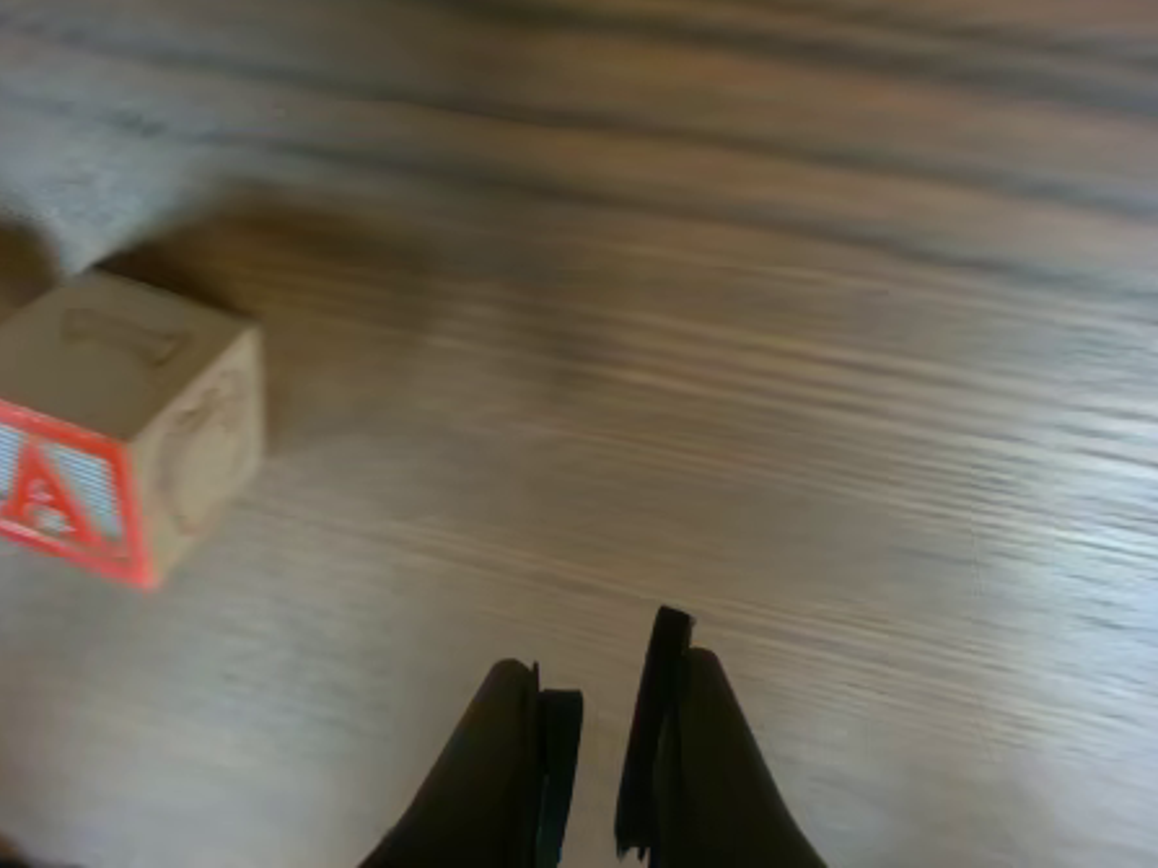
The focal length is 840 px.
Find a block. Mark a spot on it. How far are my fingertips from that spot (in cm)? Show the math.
Where the fingertips would meet: pixel (547, 708), depth ≈ 9.5 cm
Block: pixel (99, 405), depth ≈ 10.9 cm
Forward = object depth - fingertip depth = 10.9 - 9.5 = 1.4 cm
Right of the fingertips ≈ -5.8 cm
Down from the fingertips ≈ -3.4 cm
Total distance = sqrt(forward^2 + right^2 + down^2) = sqrt(1.4^2 + (-5.8)^2 + (-3.4)^2) = 6.9 cm
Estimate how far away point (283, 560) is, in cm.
16.1
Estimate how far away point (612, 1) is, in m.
0.089
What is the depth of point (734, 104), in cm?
9.1
